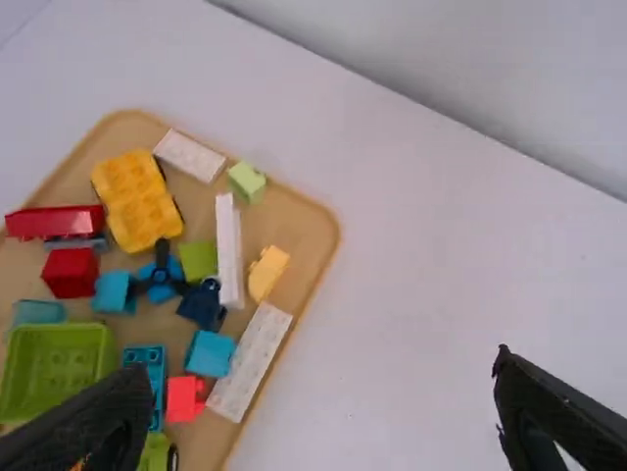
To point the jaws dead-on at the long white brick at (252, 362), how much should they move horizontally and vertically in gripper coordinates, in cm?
5.9 cm left; 16.2 cm down
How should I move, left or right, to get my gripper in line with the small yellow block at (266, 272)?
left
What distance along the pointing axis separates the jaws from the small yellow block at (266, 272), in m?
0.212 m
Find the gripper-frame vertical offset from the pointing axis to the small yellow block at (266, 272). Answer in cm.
9.7 cm down
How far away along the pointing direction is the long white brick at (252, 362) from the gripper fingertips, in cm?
17.3 cm
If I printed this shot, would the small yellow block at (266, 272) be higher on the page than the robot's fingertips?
yes
